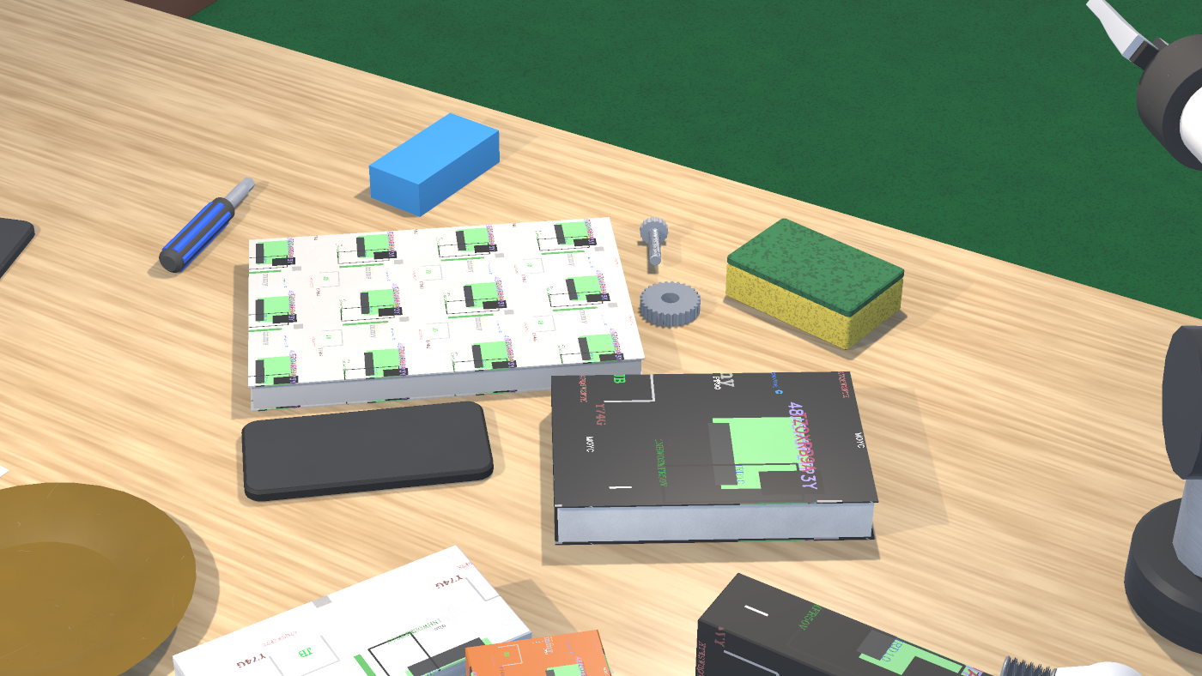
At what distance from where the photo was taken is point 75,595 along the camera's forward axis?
115.0 cm

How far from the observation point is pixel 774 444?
1223mm

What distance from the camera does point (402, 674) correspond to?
1.05 m

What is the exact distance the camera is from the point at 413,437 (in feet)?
4.13

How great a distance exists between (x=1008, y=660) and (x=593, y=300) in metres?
0.40

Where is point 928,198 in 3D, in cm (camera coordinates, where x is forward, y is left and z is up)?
(314.2, -48.4, 20.6)

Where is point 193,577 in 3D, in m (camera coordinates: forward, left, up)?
(1.146, 0.219, -0.129)

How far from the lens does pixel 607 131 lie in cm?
329.6

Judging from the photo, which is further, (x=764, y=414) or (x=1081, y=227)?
(x=1081, y=227)

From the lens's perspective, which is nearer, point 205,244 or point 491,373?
point 491,373

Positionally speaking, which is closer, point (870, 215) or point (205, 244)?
point (205, 244)

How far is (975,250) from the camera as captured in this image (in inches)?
119.15

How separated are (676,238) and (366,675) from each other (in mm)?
494

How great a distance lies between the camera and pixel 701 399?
125.8cm

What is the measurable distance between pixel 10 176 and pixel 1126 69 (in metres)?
2.36

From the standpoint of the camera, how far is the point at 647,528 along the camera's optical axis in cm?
119.0

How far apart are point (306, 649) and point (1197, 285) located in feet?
7.02
